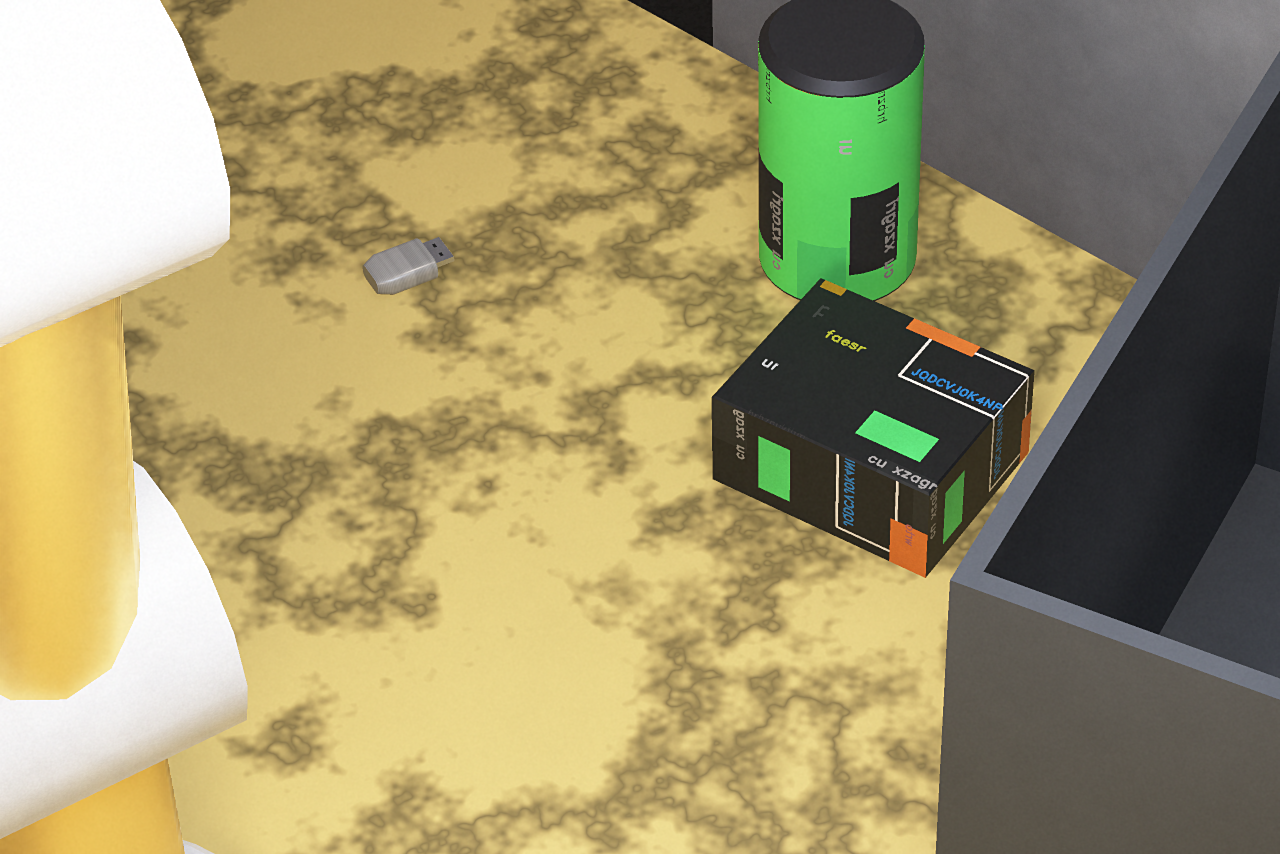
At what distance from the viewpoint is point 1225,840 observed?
1137mm

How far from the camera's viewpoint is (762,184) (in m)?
1.499

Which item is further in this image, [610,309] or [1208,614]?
[610,309]

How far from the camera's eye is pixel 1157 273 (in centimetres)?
121.1

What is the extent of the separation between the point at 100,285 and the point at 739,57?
52.34 inches

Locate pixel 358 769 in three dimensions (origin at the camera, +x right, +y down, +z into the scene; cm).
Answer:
(-10.4, 12.6, 135.6)

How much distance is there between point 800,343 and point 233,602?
243 mm

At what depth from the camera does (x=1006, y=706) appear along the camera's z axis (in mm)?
1145

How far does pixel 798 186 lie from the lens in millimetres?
1476

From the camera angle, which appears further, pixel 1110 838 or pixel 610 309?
pixel 610 309

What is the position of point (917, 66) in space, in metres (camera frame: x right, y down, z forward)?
(0.109, -0.142, 1.448)

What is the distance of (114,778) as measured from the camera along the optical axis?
3.696ft

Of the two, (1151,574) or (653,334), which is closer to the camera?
(1151,574)

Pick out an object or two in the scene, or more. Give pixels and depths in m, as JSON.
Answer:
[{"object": "can", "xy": [839, 145], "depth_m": 1.453}]

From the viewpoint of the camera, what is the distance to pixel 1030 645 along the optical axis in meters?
1.120

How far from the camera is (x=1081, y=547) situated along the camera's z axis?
1227 mm

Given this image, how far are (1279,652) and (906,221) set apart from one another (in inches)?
9.67

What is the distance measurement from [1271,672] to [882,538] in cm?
15.6
